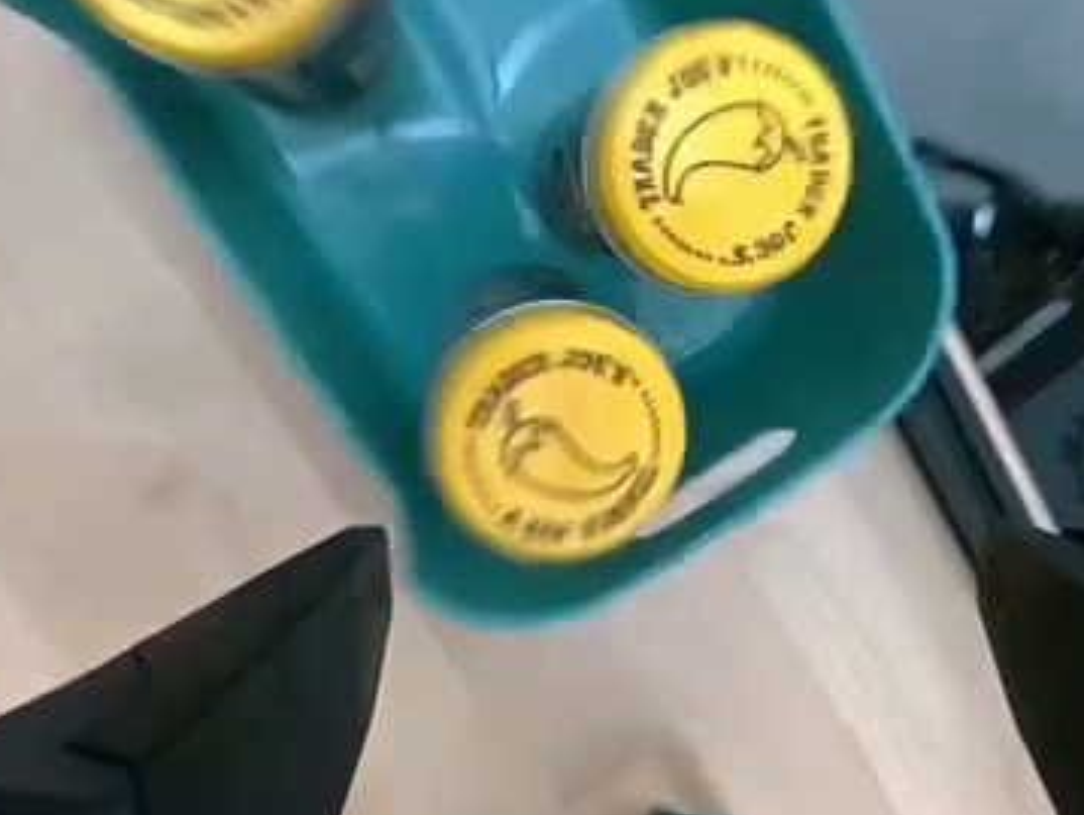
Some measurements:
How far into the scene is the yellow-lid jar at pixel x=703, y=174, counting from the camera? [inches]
6.9 in.
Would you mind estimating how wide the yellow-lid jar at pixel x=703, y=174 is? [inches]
1.9 in.
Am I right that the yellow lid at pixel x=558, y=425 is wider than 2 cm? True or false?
True.
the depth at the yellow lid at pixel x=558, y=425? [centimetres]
18.1 cm.
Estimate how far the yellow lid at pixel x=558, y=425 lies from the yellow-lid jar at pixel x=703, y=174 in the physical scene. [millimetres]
52 mm.
